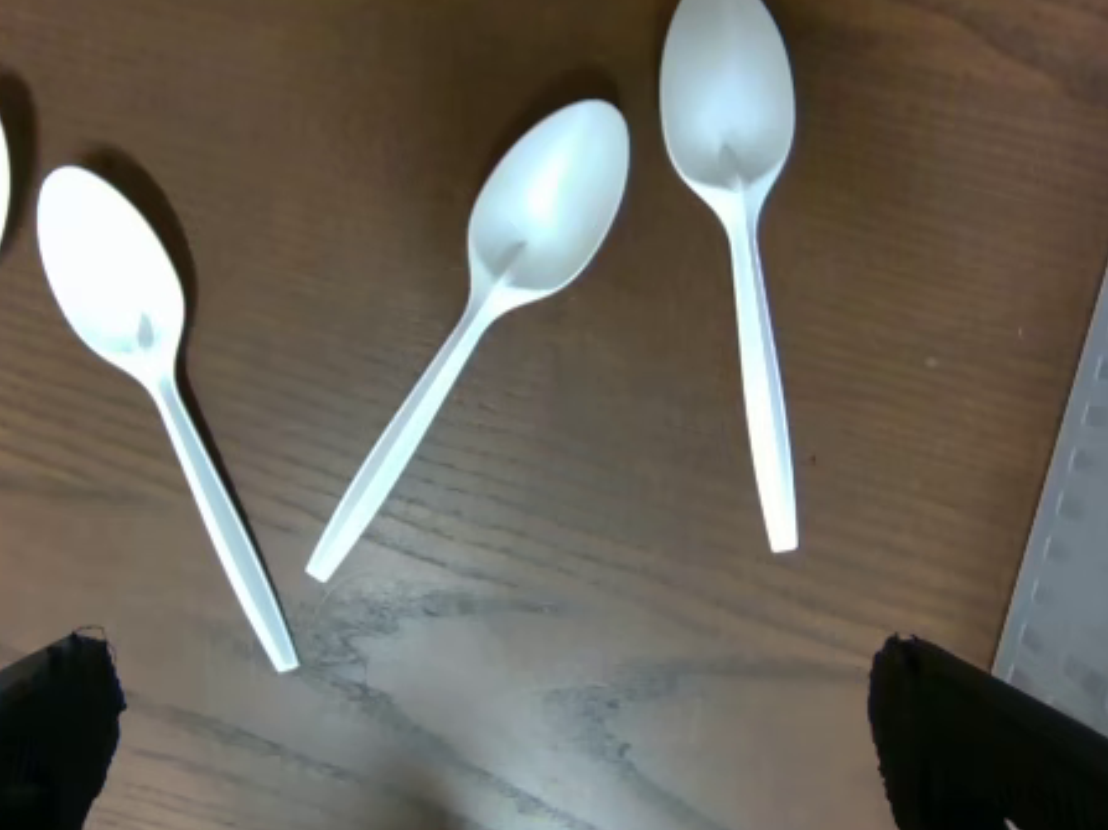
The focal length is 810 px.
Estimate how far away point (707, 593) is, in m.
0.252
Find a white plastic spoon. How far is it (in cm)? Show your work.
Position in the image: (546, 201)
Endpoints: (322, 581), (607, 105)
Apparent size = √((607 − 322)² + (581 − 105)²) = 555 px
True size ≈ 16.8 cm
Distance from the camera = focal length × true size / apparent size = 810 × 16.8 / 555 = 24.5 cm
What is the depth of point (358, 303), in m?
0.247
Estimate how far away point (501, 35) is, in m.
0.236
